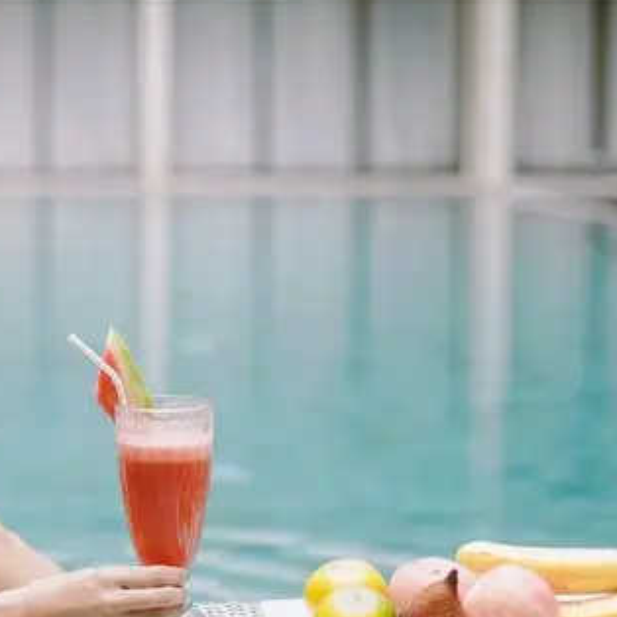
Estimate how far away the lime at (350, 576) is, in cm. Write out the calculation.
Edges: (303, 592), (383, 575)
Actual size ≈ 8.0 cm
Apparent size = sqrt((383 - 303)^2 + (592 - 575)^2) = 82 px
Focal length ≈ 2230 px
Distance = focal length * actual size / apparent size = 2230 * 8.0 / 82 = 217.6 cm
